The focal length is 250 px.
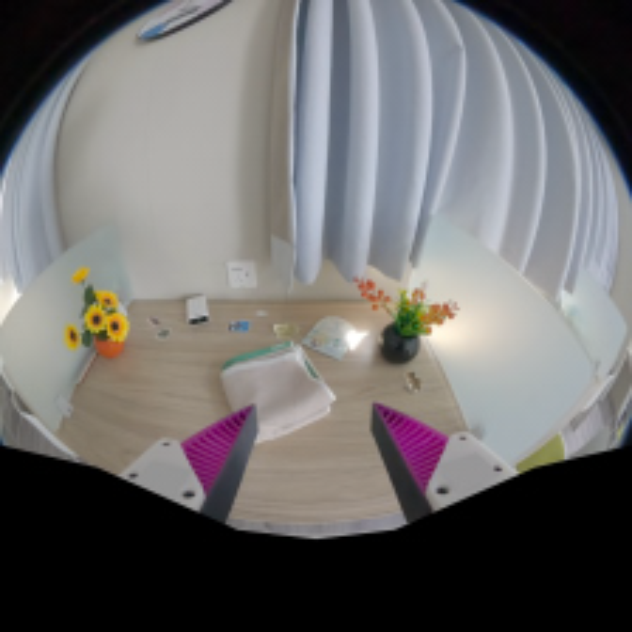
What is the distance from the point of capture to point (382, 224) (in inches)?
21.89

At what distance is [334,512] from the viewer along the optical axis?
1.021ft

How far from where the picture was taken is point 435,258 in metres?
0.571

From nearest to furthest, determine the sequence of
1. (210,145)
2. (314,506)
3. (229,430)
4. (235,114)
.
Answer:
(229,430)
(314,506)
(235,114)
(210,145)

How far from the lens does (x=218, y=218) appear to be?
60.4 centimetres

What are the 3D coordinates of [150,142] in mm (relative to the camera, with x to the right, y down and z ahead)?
(-461, -481, 425)

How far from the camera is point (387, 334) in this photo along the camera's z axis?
571 millimetres

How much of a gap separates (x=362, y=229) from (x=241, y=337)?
40.7 centimetres

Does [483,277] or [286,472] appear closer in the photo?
[286,472]

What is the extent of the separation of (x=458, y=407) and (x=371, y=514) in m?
0.320

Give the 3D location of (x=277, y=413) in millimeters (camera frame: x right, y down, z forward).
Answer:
(-73, 185, 437)

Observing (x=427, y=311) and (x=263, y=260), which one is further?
(x=263, y=260)

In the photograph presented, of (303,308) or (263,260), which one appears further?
(303,308)

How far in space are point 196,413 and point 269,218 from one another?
0.511 m

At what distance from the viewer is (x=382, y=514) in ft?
0.997

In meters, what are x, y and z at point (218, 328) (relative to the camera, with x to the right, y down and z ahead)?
(-0.274, 0.038, 0.655)

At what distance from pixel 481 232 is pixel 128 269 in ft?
3.761

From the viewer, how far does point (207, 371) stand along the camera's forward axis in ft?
1.759

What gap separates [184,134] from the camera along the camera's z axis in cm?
43.7

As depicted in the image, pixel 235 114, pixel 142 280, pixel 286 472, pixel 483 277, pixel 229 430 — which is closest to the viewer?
pixel 229 430

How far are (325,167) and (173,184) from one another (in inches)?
16.67

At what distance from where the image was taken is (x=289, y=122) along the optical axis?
357 millimetres

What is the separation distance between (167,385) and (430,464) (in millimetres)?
574
